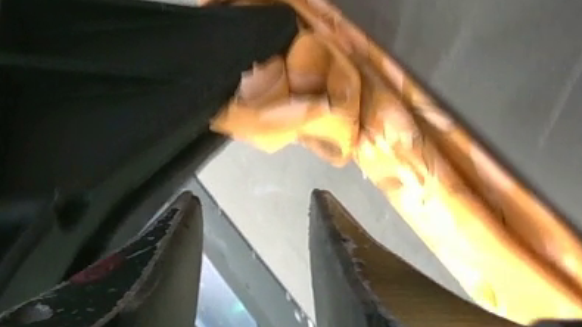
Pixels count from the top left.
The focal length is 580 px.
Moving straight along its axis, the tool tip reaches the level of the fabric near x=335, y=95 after 2.7 centimeters.
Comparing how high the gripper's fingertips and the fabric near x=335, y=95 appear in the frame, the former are lower.
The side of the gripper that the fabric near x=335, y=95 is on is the right.
